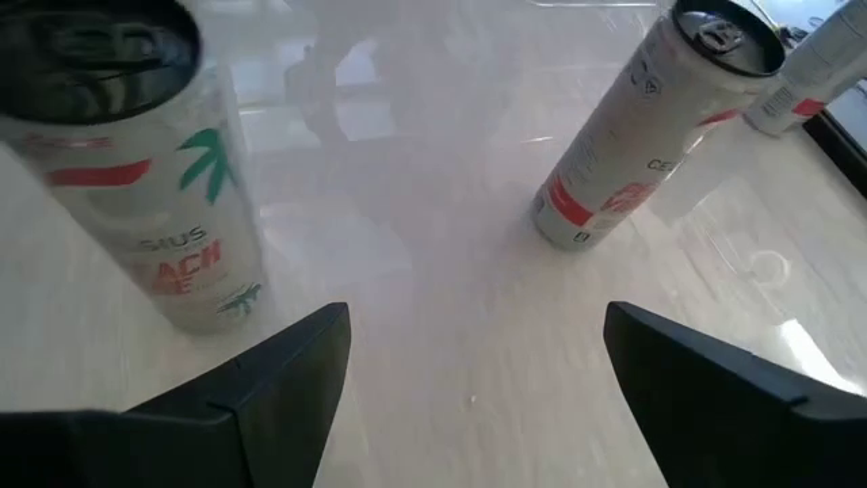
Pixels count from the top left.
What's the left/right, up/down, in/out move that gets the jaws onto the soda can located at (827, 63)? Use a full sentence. Seen from the gripper's frame, the fingertips reach the soda can located at (827, 63) by moving 31.2 cm to the right, 7.0 cm up and 30.0 cm forward.
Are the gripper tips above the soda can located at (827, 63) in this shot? No.
